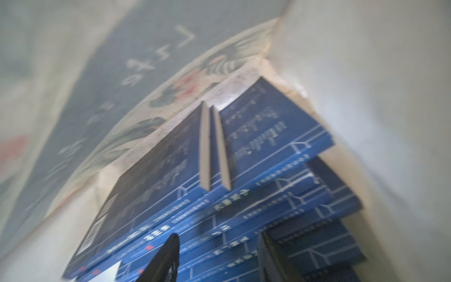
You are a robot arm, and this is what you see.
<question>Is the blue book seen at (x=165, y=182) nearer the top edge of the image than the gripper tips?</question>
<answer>yes</answer>
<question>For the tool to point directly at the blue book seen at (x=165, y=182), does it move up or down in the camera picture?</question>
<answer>up</answer>
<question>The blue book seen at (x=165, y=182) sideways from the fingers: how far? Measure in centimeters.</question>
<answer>left: 4.3</answer>
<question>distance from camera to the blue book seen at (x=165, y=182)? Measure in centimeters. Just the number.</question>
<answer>12.2</answer>
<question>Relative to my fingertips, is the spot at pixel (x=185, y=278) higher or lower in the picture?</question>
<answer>lower</answer>
